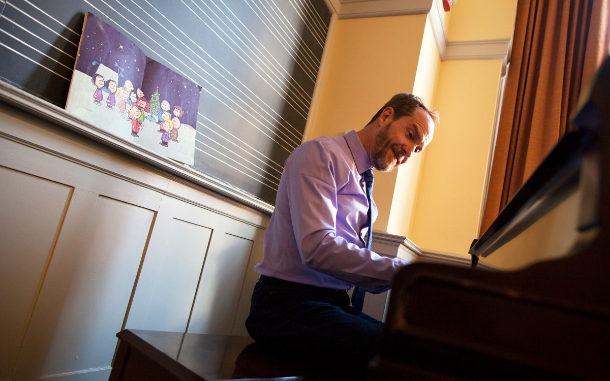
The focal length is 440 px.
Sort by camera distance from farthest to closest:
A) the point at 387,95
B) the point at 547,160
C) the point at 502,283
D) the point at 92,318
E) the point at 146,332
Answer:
the point at 387,95, the point at 92,318, the point at 146,332, the point at 547,160, the point at 502,283

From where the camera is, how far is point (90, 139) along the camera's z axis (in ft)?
3.93

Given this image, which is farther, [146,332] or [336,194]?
[336,194]

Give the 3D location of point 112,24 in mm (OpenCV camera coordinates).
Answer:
(-555, -479, 1277)

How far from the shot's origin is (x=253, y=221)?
1949 mm

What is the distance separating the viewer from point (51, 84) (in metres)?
1.14

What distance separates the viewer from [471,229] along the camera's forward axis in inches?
101

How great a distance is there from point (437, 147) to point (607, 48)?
107 centimetres

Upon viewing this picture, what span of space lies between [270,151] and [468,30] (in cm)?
170

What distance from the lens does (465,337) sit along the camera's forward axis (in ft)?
1.80

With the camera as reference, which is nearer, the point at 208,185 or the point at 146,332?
the point at 146,332

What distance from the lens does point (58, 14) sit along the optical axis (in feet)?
3.71

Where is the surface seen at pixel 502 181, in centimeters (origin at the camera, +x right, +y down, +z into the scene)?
(114, -5, 255)

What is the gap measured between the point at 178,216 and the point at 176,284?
0.25 m

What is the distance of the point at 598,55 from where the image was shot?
248 cm

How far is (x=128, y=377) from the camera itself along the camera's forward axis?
37.3 inches

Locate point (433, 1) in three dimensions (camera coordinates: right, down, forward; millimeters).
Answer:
(723, -1059, 2482)

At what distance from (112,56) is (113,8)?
0.47 ft

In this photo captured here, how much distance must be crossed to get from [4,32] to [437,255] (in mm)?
2123

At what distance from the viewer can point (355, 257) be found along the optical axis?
3.49 ft

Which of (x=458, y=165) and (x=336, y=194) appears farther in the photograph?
(x=458, y=165)

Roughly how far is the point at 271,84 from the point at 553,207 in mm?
1606

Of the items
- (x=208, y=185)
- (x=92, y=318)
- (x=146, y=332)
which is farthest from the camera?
(x=208, y=185)
